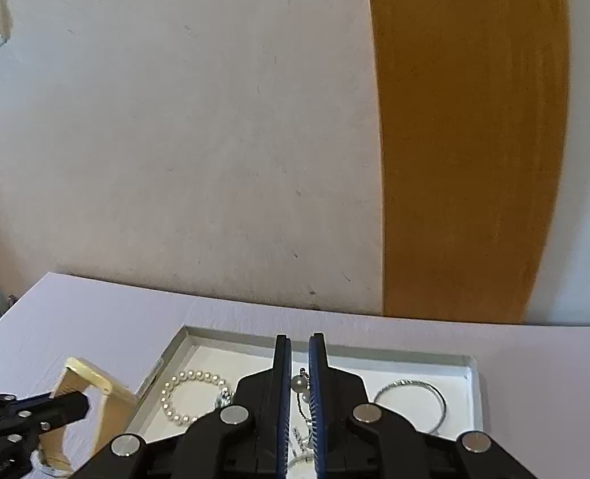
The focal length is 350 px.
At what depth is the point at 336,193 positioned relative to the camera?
33.5 cm

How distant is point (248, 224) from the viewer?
38.7cm

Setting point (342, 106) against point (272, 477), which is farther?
point (342, 106)

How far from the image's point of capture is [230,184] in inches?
14.38

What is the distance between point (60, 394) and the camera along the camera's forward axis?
159 millimetres

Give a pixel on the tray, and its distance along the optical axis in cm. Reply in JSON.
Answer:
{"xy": [475, 393], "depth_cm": 24.7}

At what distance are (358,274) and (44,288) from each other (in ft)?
1.775

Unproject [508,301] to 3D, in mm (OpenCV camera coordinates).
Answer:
(223, 63, 315)

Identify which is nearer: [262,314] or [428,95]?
[428,95]

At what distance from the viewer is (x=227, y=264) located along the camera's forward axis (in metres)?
0.428

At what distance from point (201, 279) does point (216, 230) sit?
8.9 cm

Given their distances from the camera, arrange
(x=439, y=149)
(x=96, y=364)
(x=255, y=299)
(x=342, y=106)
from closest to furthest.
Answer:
1. (x=439, y=149)
2. (x=342, y=106)
3. (x=96, y=364)
4. (x=255, y=299)

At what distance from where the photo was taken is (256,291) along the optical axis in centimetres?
43.7

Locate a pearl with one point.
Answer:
(299, 386)

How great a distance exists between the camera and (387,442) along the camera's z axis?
0.066 metres

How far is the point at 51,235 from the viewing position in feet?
1.733

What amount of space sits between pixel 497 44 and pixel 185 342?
0.407 metres

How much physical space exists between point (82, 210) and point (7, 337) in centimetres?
24.8

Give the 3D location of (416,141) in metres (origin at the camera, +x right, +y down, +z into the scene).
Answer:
(0.100, -0.081, 0.269)
